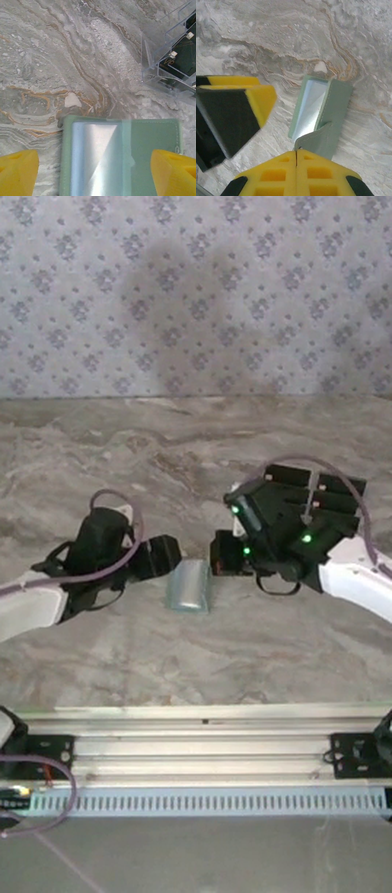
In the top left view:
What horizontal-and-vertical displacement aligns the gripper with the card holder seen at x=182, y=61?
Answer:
Translate 14.1 centimetres to the right and 1.5 centimetres up.
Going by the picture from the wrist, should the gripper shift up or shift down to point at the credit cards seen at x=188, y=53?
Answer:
It's up.
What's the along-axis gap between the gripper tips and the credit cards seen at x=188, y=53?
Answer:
Roughly 18.7 centimetres.
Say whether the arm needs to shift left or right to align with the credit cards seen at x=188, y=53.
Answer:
Right for the credit cards seen at x=188, y=53.
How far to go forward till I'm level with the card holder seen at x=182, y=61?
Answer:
18.8 centimetres or so.
